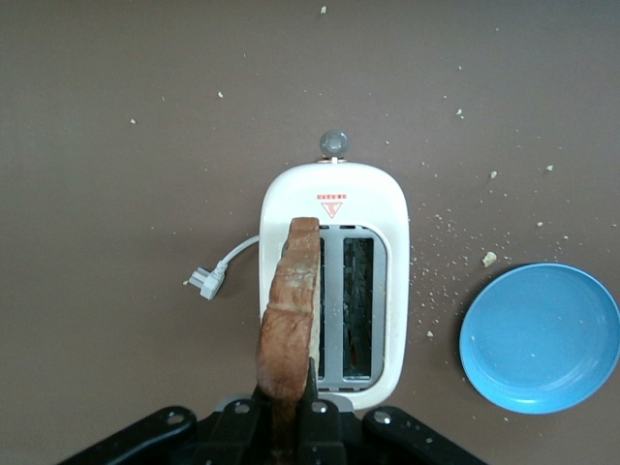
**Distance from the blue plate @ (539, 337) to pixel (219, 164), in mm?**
464

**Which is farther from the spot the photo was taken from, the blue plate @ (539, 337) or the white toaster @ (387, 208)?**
blue plate

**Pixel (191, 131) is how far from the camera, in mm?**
460

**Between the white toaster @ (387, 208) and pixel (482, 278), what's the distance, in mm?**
241

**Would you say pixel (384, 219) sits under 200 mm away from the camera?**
nope

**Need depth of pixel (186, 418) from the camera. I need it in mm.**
110

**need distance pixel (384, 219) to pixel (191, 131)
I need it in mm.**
281

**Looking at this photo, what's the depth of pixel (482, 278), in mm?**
477

